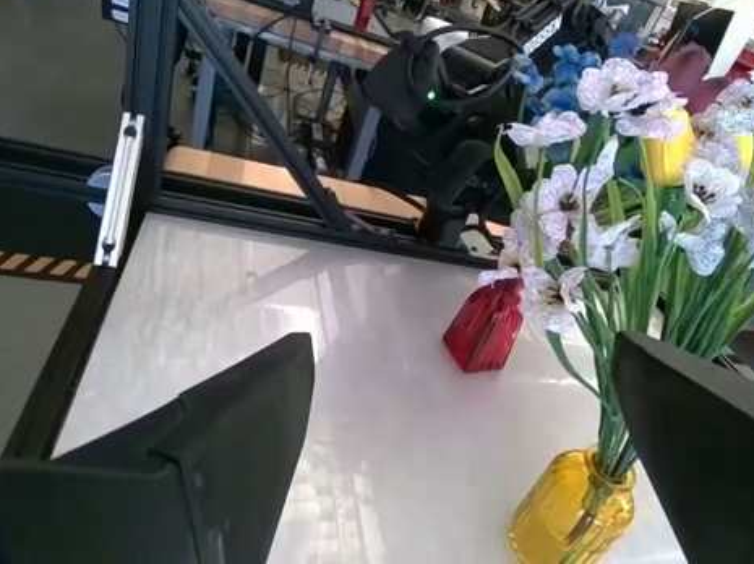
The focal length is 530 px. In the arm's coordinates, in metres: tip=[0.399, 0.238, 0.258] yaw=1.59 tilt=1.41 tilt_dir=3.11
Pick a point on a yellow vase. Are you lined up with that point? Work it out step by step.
Yellow vase: at (573, 503)
Going straight down, the gripper lands: below the image
Error right in the image ≈ 0.155 m
Error up in the image ≈ 0.133 m
Image right, in the arm's axes = (cos(yaw), sin(yaw)) = (cos(1.59), sin(1.59)) = (-0.019, 1.000)
Image up, in the arm's axes = (-sin(yaw), cos(yaw)) = (-1.000, -0.019)
Move = error right × image right + error up × image up = 0.155 × (-0.019, 1.000) + 0.133 × (-1.000, -0.019) = (-0.136, 0.152) m
New position = tip + move = (0.399, 0.238) + (-0.136, 0.152) = (0.263, 0.390) m
Distance to move = √((-0.136)² + 0.152²) = 0.204 m
Lined up (within 0.02 m)? 0.204 ≥ 0.02, so no
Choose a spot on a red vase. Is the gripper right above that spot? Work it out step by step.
Red vase: at (485, 324)
Going straight down, the gripper lands: below the image
Error right in the image ≈ 0.123 m
Error up in the image ≈ 0.332 m
Image right, in the arm's axes = (cos(yaw), sin(yaw)) = (cos(1.59), sin(1.59)) = (-0.019, 1.000)
Image up, in the arm's axes = (-sin(yaw), cos(yaw)) = (-1.000, -0.019)
Move = error right × image right + error up × image up = 0.123 × (-0.019, 1.000) + 0.332 × (-1.000, -0.019) = (-0.334, 0.117) m
New position = tip + move = (0.399, 0.238) + (-0.334, 0.117) = (0.065, 0.355) m
Distance to move = √((-0.334)² + 0.117²) = 0.354 m
Lined up (within 0.02 m)? 0.354 ≥ 0.02, so no
